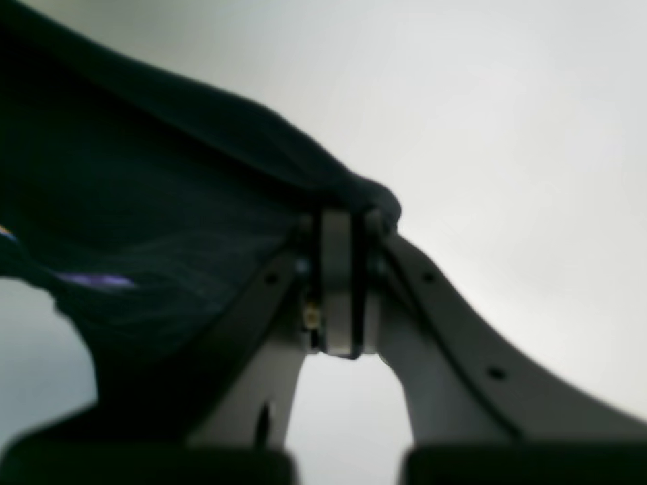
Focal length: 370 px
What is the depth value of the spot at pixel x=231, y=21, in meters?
From the viewpoint of this photo, the spot at pixel x=231, y=21 is 0.317 m away.

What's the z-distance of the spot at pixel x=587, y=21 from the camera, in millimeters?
The spot at pixel x=587, y=21 has a depth from the camera of 303 mm.

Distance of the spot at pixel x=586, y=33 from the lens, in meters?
From the lens, the spot at pixel x=586, y=33 is about 0.307 m away.

